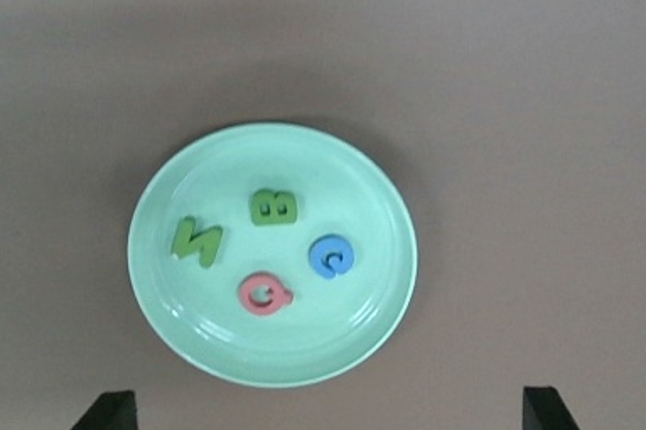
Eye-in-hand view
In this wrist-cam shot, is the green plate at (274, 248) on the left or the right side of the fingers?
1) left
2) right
1)
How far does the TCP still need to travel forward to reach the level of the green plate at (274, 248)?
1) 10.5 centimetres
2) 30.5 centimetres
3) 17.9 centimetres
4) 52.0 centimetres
2)
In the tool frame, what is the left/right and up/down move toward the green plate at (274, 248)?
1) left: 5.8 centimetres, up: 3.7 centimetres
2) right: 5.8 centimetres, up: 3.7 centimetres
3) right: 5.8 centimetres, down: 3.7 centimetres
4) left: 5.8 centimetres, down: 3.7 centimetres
4)
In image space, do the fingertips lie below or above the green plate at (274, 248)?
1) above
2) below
2)
